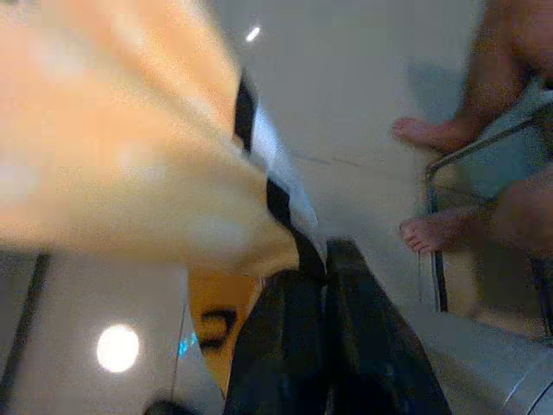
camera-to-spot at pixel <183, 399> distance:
639 mm
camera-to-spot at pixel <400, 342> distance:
64 mm
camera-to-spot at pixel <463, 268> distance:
908 mm
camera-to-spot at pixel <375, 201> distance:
883 mm
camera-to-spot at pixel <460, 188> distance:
957 mm
